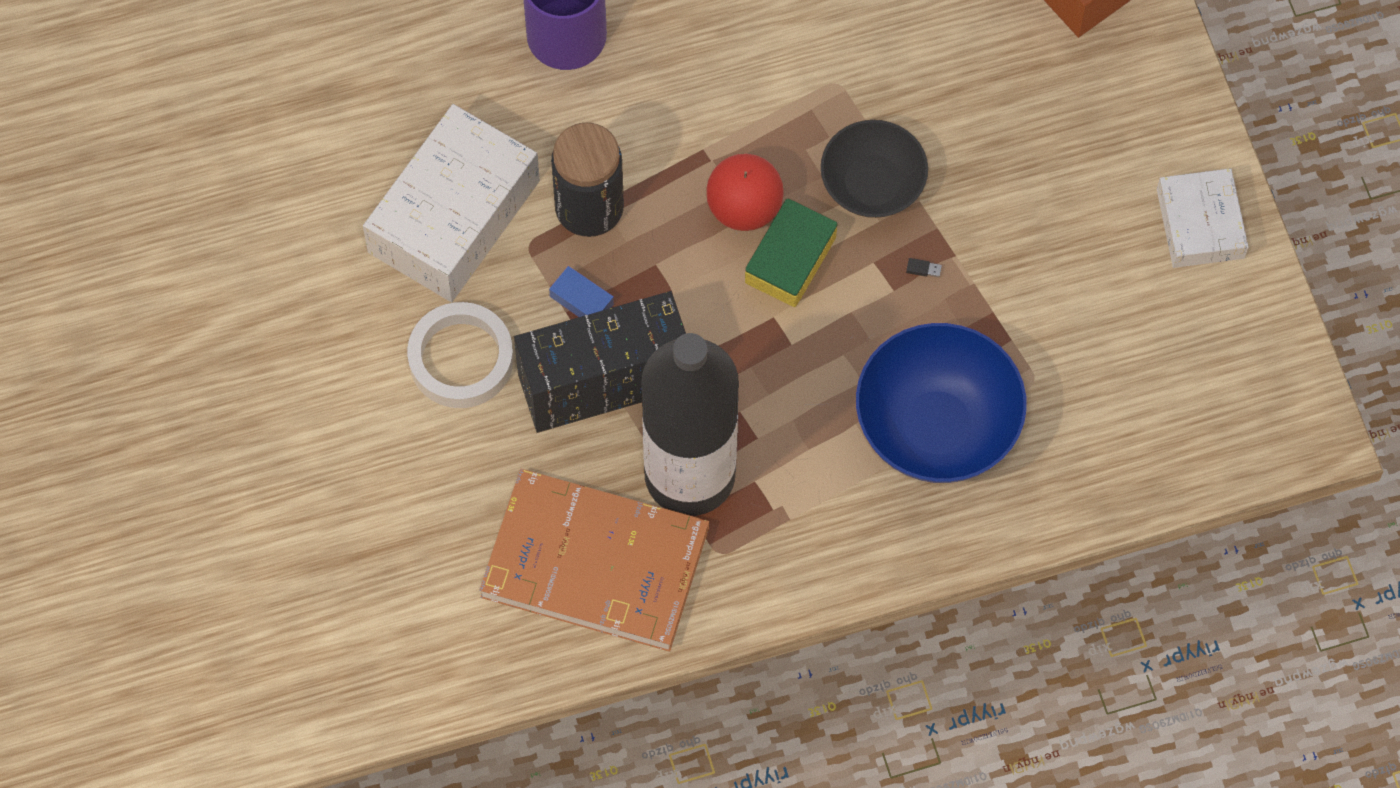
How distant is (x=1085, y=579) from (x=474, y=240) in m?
1.142

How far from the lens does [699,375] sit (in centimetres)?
325.6

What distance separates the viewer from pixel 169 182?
11.938ft

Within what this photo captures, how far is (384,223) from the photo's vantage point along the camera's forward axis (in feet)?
11.649

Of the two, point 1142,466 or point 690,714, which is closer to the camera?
point 1142,466

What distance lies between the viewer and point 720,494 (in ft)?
11.433

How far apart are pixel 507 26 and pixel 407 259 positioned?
0.296 metres

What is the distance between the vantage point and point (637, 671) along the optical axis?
3450mm

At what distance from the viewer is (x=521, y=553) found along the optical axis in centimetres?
347.0

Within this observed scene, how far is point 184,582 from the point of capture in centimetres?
348.2

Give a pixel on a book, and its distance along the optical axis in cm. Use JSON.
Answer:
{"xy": [594, 559], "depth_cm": 346.8}

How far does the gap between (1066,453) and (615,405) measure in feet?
1.435

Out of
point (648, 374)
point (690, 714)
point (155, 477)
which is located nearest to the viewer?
point (648, 374)

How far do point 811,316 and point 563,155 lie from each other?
11.61 inches

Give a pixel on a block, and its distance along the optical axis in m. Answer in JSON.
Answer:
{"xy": [579, 294], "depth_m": 3.574}

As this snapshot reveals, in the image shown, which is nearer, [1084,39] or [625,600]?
[625,600]

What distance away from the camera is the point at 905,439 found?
3534 mm

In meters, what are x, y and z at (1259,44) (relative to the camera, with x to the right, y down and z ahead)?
(0.711, -0.444, 4.656)

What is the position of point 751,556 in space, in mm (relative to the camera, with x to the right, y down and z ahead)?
(49, 155, 3494)
